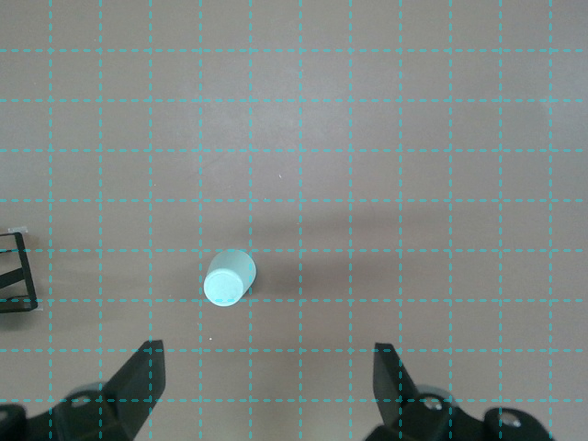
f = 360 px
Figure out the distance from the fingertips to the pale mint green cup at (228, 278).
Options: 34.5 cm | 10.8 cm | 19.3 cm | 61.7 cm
34.5 cm
